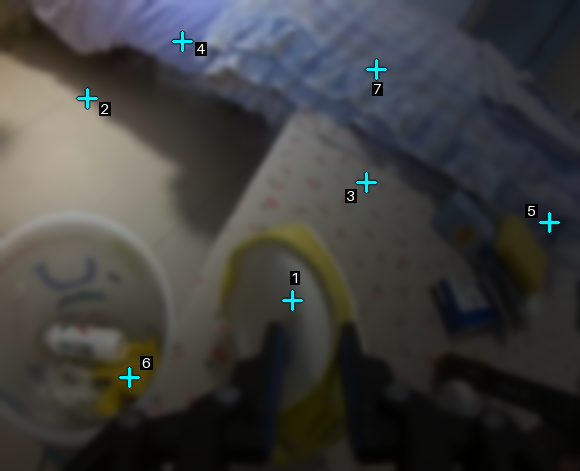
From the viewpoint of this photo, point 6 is 253 millimeters away.
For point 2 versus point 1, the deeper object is point 2.
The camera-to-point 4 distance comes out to 546 millimeters.
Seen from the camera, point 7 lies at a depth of 398 millimeters.
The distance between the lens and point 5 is 372 millimeters.
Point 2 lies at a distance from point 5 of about 1150 millimeters.
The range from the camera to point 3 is 386 millimeters.
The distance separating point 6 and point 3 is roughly 341 millimeters.
